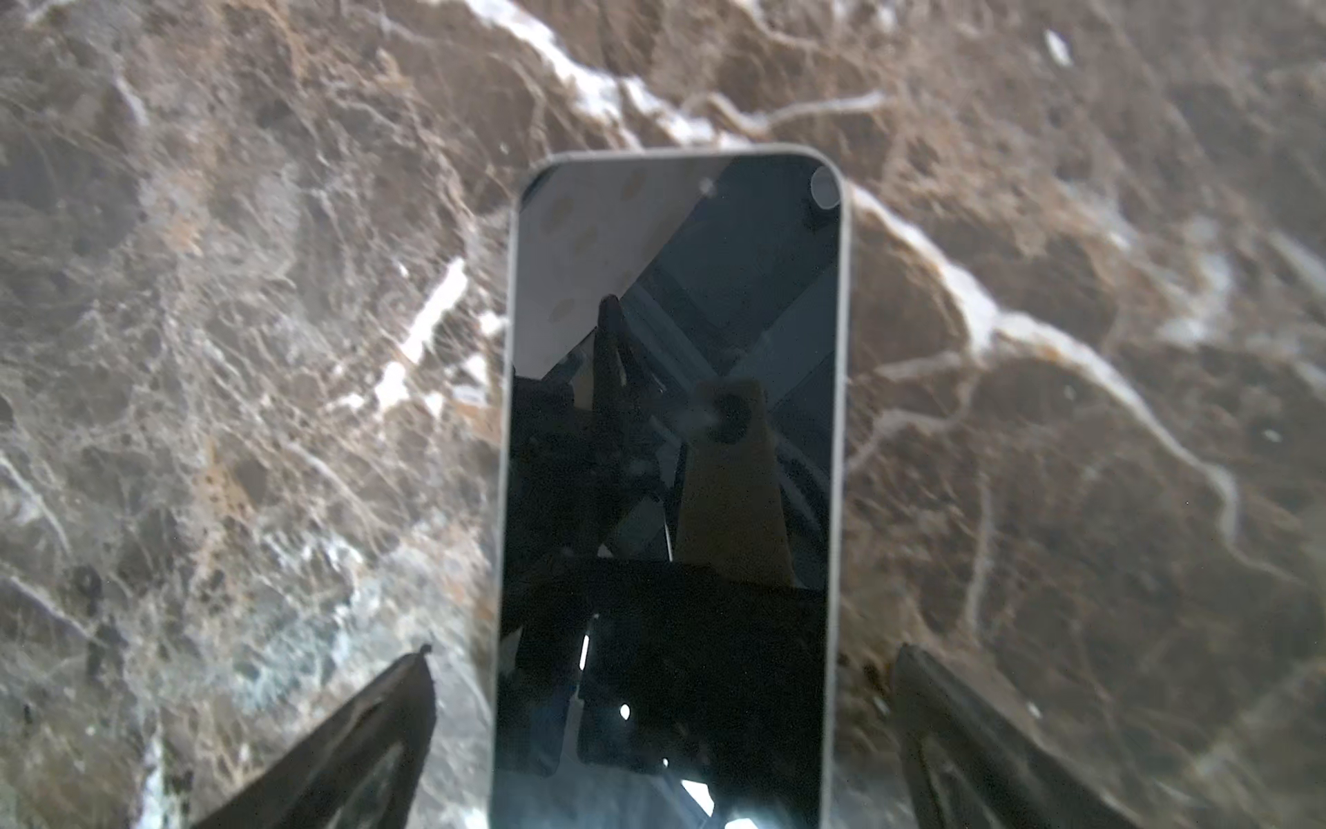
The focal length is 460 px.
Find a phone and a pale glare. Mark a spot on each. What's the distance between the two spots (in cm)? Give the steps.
Phone: at (623, 758), depth ≈ 10.1 cm
Pale glare: at (697, 789), depth ≈ 9.9 cm
Offset in the image plane ≈ 1.7 cm
Depth offset = 10.1 − 9.9 = 0.2 cm
Straight-line distance = √(offset in the image plane² + depth offset²) = √(1.7² + 0.2²) = 1.7 cm
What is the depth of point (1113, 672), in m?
0.093
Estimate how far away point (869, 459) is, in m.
0.100
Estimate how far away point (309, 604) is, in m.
0.115
